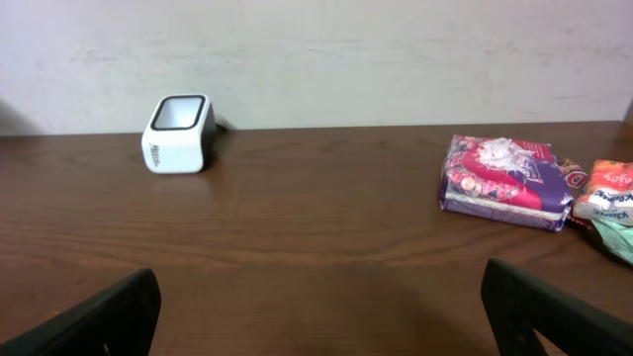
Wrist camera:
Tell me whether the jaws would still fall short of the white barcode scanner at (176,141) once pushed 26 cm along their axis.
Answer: Yep
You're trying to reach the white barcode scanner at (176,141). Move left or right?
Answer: Left, I think.
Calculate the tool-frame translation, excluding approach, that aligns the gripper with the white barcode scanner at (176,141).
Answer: The gripper should go 19.3 cm to the left and 7.0 cm down.
